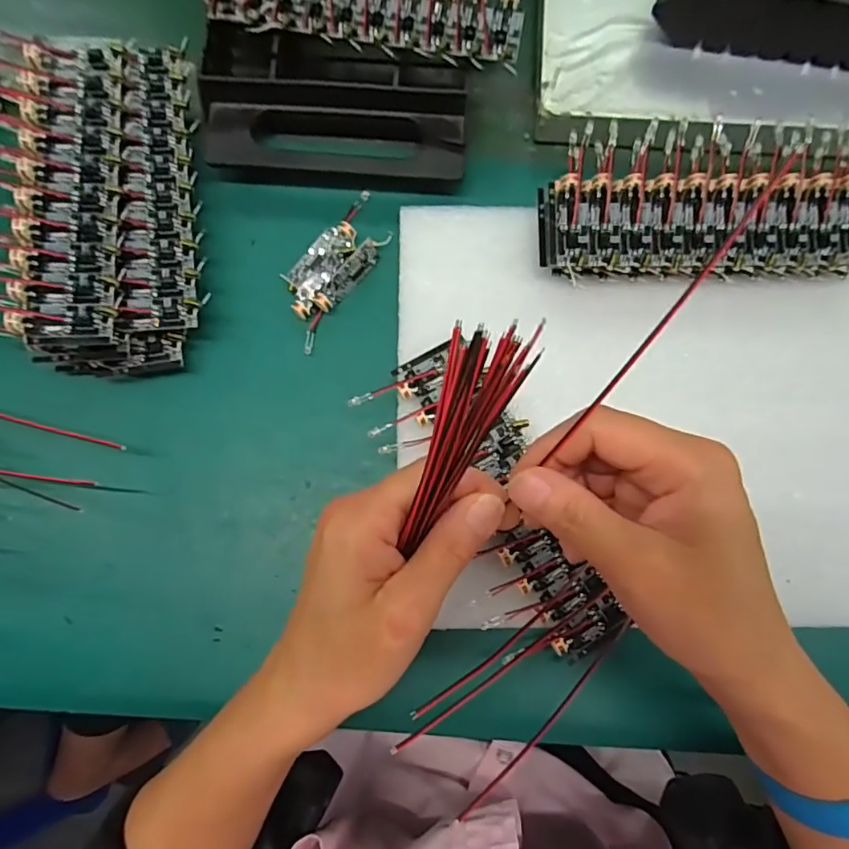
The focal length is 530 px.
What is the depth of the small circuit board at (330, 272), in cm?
28.1
